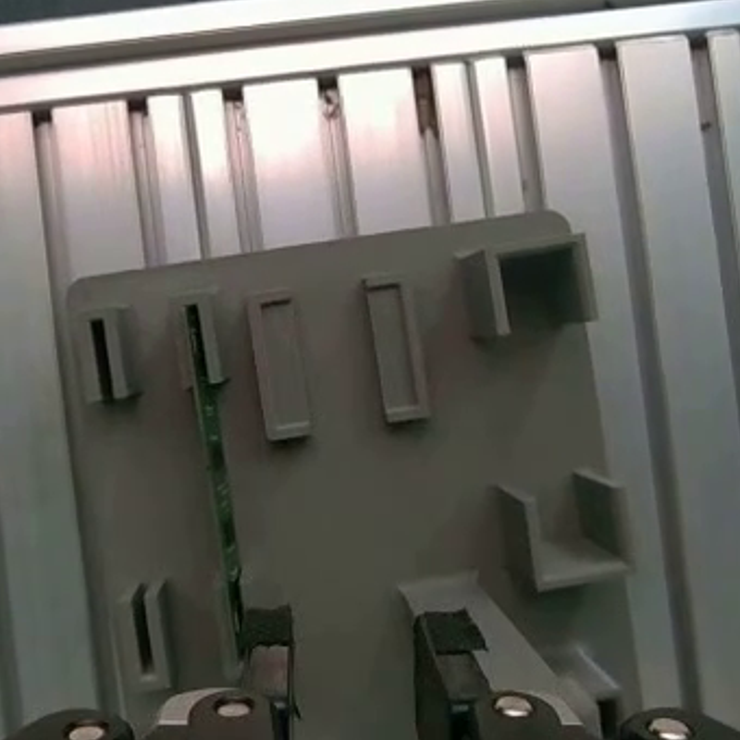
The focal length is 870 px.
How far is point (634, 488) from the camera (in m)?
0.354
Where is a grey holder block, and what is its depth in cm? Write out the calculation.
Position in the image: (103, 331)
Opposite edges: (102, 310), (107, 401)
Size in the image = sqrt((107 - 102)^2 + (401 - 310)^2) = 91 px
Real size ≈ 3.5 cm
Distance = focal length * real size / size in the image = 870 * 3.5 / 91 = 33.5 cm
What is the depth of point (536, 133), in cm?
35.9
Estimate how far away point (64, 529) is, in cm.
34.9
